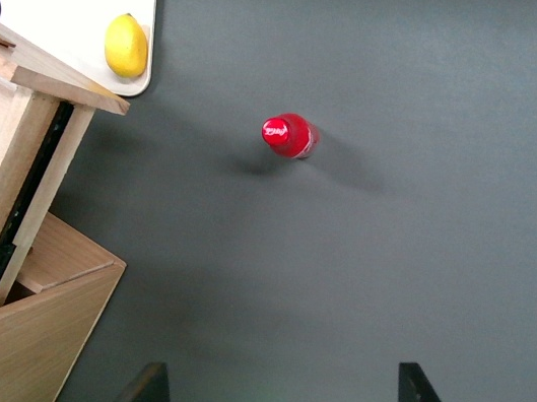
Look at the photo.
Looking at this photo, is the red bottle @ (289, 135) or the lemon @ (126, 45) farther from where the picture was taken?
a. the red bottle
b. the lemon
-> b
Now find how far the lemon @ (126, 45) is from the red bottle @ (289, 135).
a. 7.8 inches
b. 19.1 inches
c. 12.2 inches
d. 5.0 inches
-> c
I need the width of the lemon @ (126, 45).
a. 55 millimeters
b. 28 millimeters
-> a
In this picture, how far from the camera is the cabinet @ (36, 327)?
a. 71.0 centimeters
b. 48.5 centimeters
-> b
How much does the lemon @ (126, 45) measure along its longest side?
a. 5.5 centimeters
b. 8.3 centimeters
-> b
